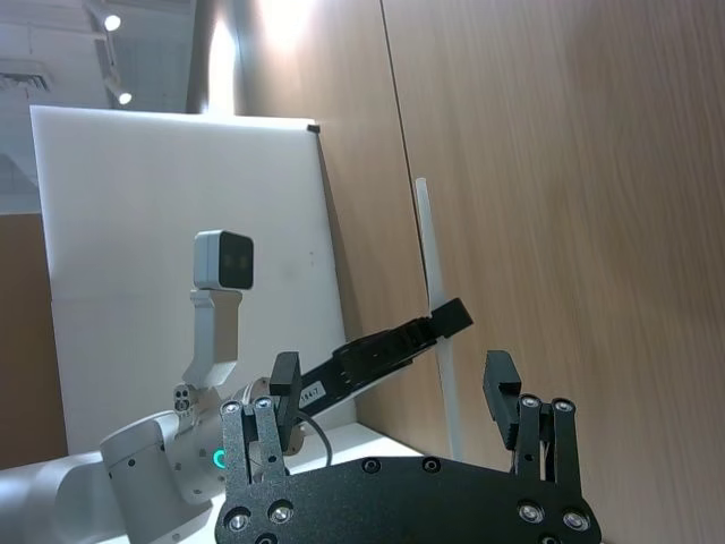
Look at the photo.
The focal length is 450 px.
What distance is the spot at column 517, row 198 from the camera at (mm)? No need to be exact. Just the number. 433
What distance is the spot at column 505, row 71 from the camera at (mm)? No need to be exact. Just the number. 423
What distance is the spot at column 553, row 350 from the camera at (mm)? No need to be exact. Just the number. 424
